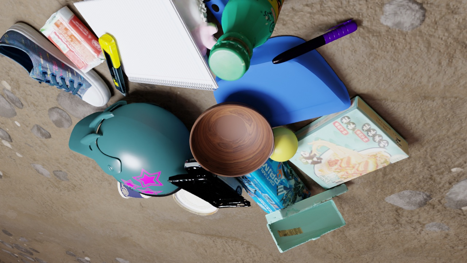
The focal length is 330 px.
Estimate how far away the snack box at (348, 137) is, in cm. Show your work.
Edge pixels: (304, 172), (388, 123)
Real size across the line of sight: about 18.9 cm
Size in pixels = sqrt((388 - 304)^2 + (172 - 123)^2) = 97 px
Depth = focal length * real size / size in pixels = 330 * 18.9 / 97 = 64.3 cm
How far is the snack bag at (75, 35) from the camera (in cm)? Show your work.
Edge pixels: (51, 15), (100, 64)
Real size across the line of sight: about 13.4 cm
Size in pixels = sqrt((100 - 51)^2 + (64 - 15)^2) = 69 px
Depth = focal length * real size / size in pixels = 330 * 13.4 / 69 = 64.1 cm
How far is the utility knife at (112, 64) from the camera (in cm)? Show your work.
Edge pixels: (104, 34), (126, 95)
Real size across the line of sight: about 12.9 cm
Size in pixels = sqrt((126 - 104)^2 + (95 - 34)^2) = 65 px
Depth = focal length * real size / size in pixels = 330 * 12.9 / 65 = 65.5 cm
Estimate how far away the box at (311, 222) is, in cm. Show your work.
Edge pixels: (267, 223), (348, 190)
Real size across the line of sight: about 18.6 cm
Size in pixels = sqrt((348 - 267)^2 + (223 - 190)^2) = 87 px
Depth = focal length * real size / size in pixels = 330 * 18.6 / 87 = 70.6 cm
